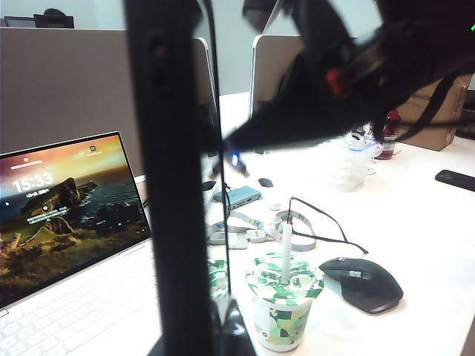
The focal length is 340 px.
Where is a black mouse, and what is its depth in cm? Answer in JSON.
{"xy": [364, 283], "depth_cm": 48.5}
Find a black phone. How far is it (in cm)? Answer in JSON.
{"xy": [456, 179], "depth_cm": 91.5}
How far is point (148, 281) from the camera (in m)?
0.502
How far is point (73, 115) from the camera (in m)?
0.649
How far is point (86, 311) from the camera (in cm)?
44.8
